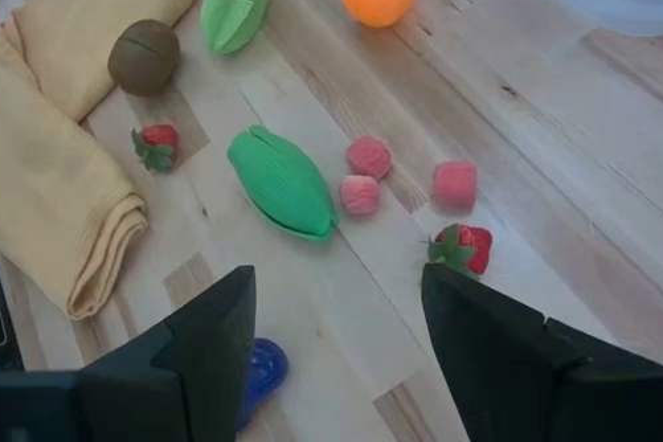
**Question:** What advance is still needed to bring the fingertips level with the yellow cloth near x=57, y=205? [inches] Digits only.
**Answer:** 10

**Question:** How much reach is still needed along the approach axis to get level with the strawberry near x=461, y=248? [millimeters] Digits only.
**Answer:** 119

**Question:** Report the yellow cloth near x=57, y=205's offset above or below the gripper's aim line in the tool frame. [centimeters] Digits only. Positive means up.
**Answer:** -7

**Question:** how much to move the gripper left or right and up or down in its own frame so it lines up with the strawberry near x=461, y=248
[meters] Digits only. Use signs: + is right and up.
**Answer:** 0.08, -0.05

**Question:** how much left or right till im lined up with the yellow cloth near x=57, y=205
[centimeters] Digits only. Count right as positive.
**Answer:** -21

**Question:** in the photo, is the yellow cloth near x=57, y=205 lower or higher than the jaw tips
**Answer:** higher

